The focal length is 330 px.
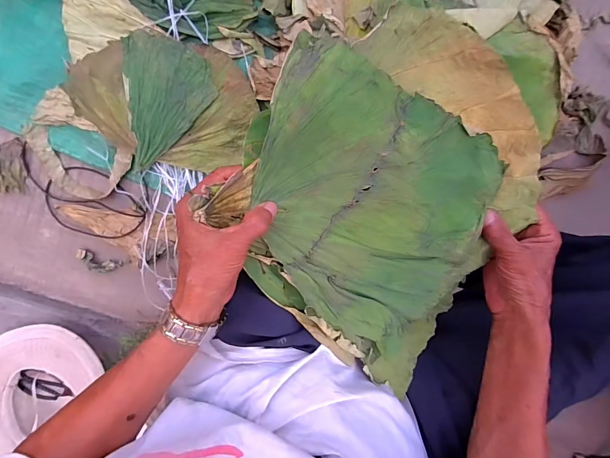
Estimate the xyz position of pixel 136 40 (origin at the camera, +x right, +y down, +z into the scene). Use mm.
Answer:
(-307, -349, 621)

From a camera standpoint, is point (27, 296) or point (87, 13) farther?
point (27, 296)

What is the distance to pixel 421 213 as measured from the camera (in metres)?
0.289

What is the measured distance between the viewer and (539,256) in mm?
289

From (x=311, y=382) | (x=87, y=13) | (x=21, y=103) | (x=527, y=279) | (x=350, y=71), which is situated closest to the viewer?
(x=350, y=71)

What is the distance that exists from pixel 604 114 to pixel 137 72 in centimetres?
97.6

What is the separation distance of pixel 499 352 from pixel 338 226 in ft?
0.669

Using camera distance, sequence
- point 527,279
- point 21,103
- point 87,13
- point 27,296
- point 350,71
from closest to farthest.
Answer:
point 350,71 < point 527,279 < point 87,13 < point 21,103 < point 27,296

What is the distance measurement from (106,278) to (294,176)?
2.074 ft

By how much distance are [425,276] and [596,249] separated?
0.227 m

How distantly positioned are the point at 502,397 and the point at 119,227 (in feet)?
2.383

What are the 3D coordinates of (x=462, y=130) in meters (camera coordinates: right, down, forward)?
(0.126, -0.079, 0.254)

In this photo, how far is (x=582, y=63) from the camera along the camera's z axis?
2.206ft

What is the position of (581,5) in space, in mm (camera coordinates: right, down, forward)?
(586, -472, 651)

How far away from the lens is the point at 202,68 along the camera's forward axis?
2.109 feet

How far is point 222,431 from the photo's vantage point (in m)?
0.276

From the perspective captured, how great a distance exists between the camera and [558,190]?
27.61 inches

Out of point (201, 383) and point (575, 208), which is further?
point (575, 208)

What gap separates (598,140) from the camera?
69.5 cm

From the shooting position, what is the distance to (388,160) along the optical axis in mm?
265

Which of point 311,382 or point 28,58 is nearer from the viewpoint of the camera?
point 311,382

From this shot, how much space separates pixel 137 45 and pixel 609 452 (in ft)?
4.260

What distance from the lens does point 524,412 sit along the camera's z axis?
0.296 m
